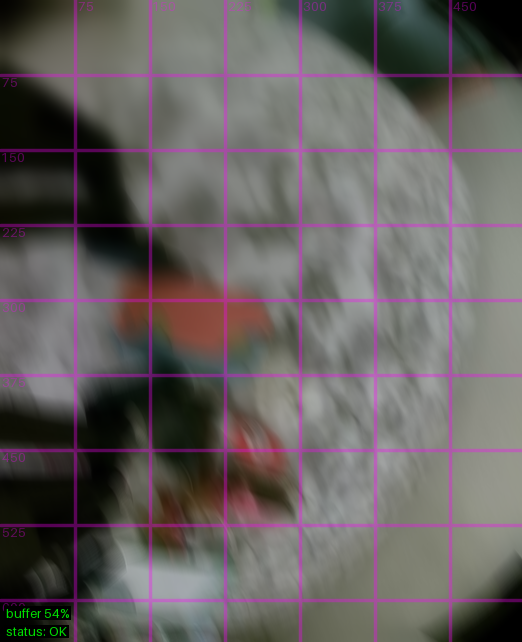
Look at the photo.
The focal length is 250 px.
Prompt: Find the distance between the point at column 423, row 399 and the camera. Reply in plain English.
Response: Roughly 27.8 centimetres from the viewpoint.

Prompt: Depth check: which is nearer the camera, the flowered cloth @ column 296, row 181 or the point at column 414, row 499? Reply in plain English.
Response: The flowered cloth @ column 296, row 181, it seems.

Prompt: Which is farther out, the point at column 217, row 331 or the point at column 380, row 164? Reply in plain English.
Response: I'd go with the point at column 380, row 164.

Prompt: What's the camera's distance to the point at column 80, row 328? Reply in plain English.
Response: Somewhere near 15.1 centimetres.

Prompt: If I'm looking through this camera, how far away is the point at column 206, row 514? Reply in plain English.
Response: I'd estimate 14.8 centimetres.

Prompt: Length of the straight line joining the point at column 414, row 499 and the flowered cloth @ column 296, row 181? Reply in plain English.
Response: It's about 54.7 centimetres.

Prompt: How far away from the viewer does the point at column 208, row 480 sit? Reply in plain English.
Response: I'd say 17.0 centimetres.

